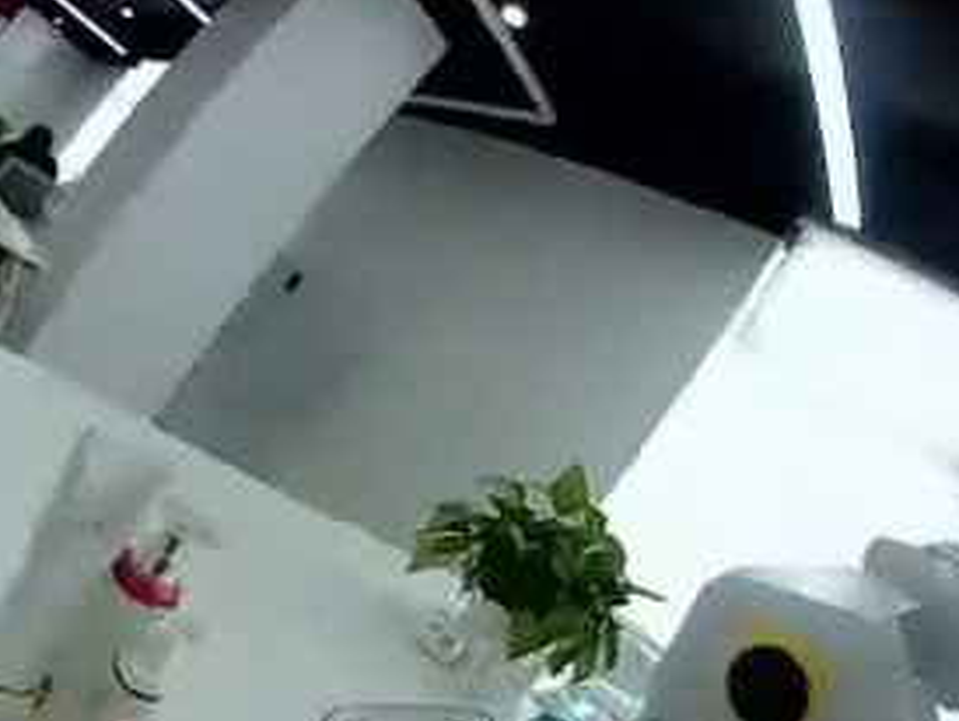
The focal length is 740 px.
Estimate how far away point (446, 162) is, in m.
3.58
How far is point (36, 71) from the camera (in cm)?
467.1
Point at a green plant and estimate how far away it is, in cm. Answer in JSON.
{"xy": [526, 547], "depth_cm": 109.2}
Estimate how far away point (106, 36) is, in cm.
469.4
